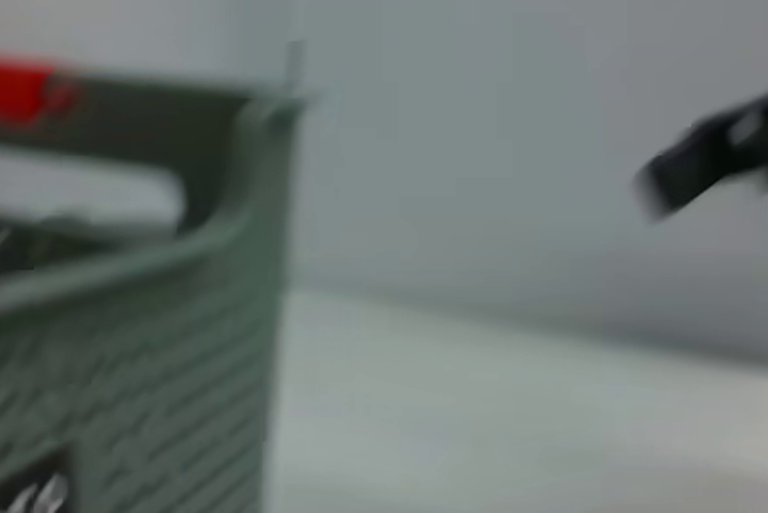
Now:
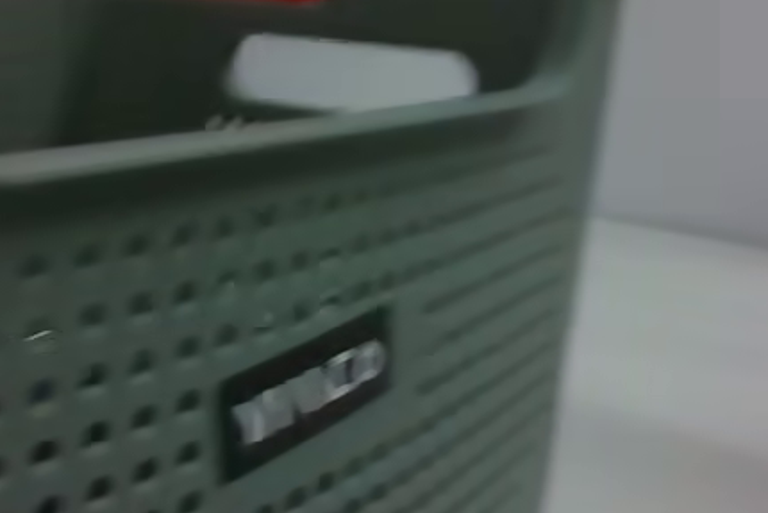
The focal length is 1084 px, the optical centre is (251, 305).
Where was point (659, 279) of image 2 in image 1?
[394, 347]
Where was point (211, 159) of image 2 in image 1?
out of view
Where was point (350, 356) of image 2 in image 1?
[31, 495]
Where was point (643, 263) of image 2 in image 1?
[382, 331]
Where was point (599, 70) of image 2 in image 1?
[279, 203]
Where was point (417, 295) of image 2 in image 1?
[101, 429]
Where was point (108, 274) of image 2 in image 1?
out of view
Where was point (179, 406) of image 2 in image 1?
out of view
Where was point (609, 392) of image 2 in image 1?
[337, 465]
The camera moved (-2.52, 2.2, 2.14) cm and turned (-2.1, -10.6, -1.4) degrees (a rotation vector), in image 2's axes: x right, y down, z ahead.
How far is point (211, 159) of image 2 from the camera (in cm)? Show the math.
In image 1: out of view, so can't triangulate
Estimated depth ~ 17.4 cm
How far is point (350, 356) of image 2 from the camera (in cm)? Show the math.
In image 1: (31, 495)
Lens distortion: small
With the camera's turn undone = (31, 495) rotated by (2.1, 10.6, 1.4) degrees = (231, 448)
Disparity in x = 231 - 350 = -119 px
Pixels from centre = 231 - 251 = -20 px
Depth = (focal length * move right - pixels from centre * move ahead) / disparity = (1084 * (-2.52) - (-20) * 2.14) / (-119) = (-2731.68 - (-42.8)) / (-119) = -2688.88 / (-119) = 22.6 cm
